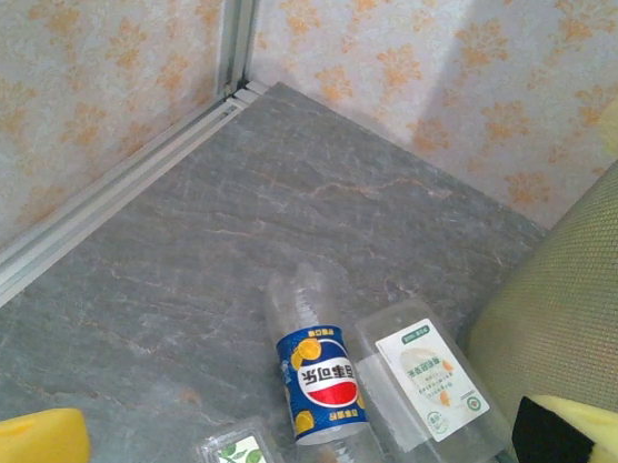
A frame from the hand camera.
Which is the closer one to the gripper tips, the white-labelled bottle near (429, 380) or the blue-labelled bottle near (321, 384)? Looks like the blue-labelled bottle.
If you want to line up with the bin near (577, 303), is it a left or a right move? My answer: right.
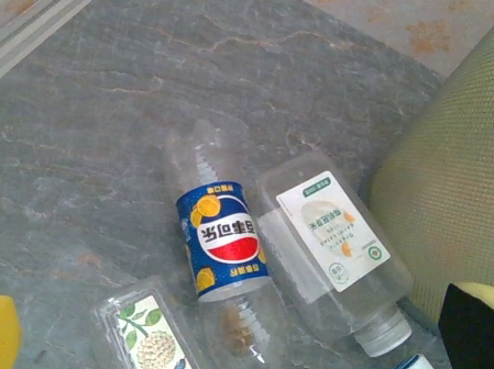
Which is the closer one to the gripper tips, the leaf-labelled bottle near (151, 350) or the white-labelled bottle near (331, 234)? Looks like the leaf-labelled bottle.
